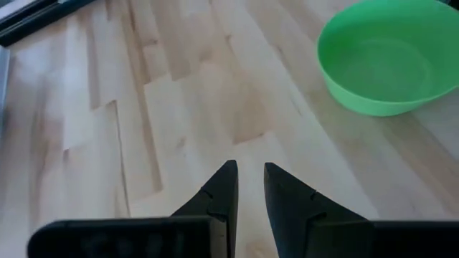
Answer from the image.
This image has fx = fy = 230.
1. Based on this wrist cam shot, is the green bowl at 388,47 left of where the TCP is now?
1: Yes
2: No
2
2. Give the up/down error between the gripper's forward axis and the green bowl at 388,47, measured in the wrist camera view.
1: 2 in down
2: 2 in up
2
